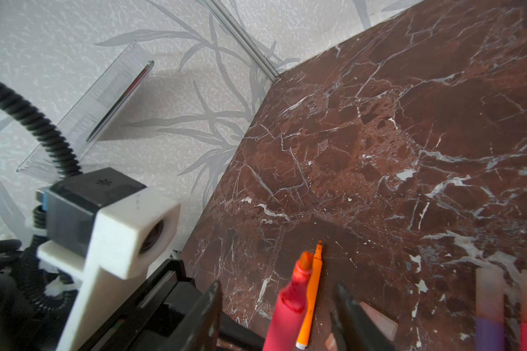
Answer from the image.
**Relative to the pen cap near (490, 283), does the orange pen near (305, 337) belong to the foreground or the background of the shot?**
the background

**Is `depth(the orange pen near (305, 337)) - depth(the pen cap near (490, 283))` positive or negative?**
positive

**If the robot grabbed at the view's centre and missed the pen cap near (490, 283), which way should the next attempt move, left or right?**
right

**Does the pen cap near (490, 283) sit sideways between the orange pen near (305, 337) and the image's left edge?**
no

